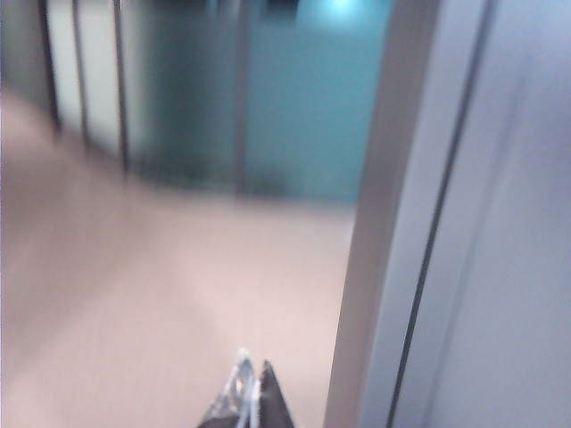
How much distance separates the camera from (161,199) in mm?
2440

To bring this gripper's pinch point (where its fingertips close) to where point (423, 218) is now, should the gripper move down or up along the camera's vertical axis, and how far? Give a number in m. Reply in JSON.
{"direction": "up", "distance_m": 0.036}

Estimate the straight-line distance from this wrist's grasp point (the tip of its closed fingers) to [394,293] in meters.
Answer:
0.182

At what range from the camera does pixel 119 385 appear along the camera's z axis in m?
1.173

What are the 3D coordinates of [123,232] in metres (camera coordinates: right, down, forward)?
(-0.837, 0.085, 2.007)

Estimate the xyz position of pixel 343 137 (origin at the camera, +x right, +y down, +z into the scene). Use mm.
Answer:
(296, -451, 2359)

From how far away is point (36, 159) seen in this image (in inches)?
110.71

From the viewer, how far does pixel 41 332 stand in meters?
1.329

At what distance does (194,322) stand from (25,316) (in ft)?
1.859

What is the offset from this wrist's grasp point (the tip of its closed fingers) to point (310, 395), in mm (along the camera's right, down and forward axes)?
(60, 503, 1122)

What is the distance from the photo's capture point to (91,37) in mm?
2421

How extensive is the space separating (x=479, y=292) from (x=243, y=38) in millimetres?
2129

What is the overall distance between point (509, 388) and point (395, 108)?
214 mm

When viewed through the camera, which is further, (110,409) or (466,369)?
(110,409)

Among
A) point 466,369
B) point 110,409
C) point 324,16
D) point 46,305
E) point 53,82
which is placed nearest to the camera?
point 466,369

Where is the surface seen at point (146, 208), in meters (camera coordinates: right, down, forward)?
(-0.826, -0.039, 2.292)

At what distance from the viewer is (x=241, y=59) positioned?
2.167m

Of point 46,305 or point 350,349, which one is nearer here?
point 350,349

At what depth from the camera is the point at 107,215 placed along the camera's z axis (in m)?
2.156

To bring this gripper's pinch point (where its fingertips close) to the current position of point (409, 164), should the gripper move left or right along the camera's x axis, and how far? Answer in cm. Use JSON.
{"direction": "right", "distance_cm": 7.6}

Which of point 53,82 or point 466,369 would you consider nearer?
point 466,369

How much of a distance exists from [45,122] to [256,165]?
1886 millimetres

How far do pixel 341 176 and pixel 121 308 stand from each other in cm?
145.1

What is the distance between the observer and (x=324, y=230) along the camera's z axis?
2.275 metres

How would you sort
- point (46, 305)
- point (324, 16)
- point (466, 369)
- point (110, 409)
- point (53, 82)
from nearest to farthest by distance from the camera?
point (466, 369), point (110, 409), point (46, 305), point (324, 16), point (53, 82)

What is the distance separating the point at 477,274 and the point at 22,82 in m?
3.653

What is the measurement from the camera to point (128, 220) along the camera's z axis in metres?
2.127
